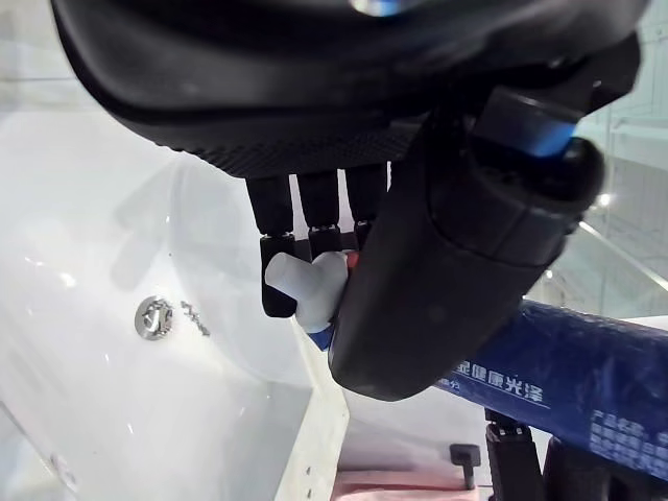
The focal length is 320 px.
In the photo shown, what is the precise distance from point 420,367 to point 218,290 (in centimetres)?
36.8

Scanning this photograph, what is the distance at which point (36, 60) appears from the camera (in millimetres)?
198

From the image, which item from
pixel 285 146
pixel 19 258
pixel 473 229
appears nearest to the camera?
pixel 473 229

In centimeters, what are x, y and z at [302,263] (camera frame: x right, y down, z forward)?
(-1.7, 0.0, 11.2)

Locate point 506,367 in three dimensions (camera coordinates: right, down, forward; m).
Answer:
(0.047, 0.031, 0.094)

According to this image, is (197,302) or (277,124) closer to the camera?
(277,124)

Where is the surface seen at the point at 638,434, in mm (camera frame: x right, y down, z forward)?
(72, 43, 78)

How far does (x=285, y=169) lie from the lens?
3.59 inches

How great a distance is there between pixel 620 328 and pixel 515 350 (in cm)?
2.8

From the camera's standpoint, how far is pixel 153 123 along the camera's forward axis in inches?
2.32

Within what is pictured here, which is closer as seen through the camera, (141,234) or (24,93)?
(24,93)

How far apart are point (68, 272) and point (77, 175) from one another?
0.298 ft

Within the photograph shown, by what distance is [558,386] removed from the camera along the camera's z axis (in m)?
0.09

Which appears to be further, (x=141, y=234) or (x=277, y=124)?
(x=141, y=234)

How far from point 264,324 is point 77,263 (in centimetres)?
21.0

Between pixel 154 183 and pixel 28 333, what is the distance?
170mm

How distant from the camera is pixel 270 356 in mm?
453

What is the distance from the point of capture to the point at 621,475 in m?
0.09

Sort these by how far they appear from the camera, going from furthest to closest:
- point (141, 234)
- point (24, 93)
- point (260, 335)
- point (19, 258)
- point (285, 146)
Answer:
point (260, 335) > point (141, 234) > point (19, 258) > point (24, 93) > point (285, 146)

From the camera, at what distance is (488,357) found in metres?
0.10

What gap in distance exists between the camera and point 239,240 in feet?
1.26

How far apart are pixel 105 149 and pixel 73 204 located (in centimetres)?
5.6

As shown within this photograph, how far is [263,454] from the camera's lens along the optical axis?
1.311 feet
